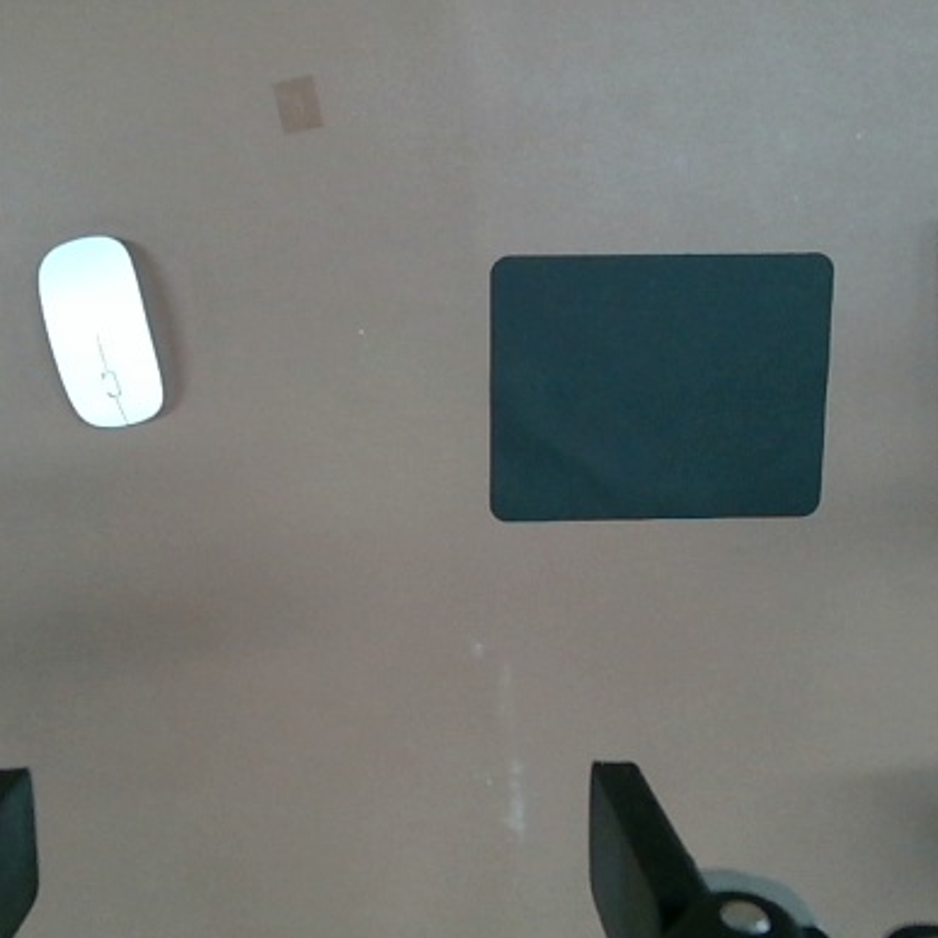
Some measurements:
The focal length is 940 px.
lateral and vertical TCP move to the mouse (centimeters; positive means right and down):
[-16, -11]
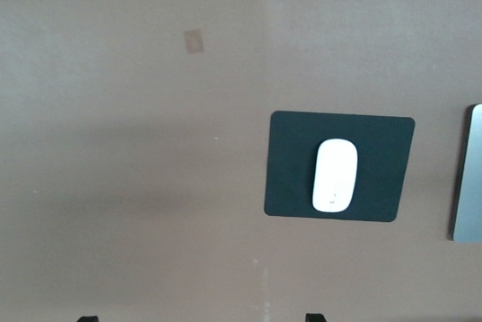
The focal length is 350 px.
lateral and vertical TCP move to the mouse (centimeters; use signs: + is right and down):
[+17, -7]
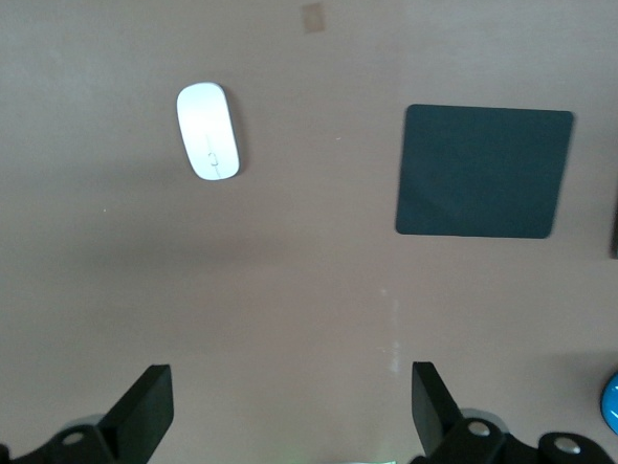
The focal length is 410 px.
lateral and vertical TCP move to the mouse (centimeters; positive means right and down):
[-13, -16]
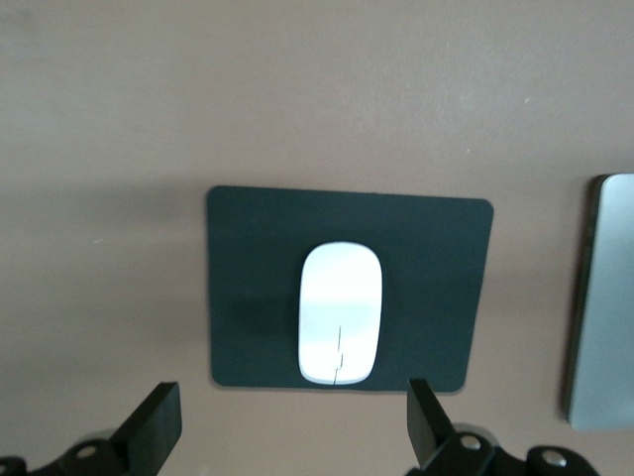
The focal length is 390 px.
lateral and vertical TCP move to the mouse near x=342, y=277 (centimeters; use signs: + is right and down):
[+3, -3]
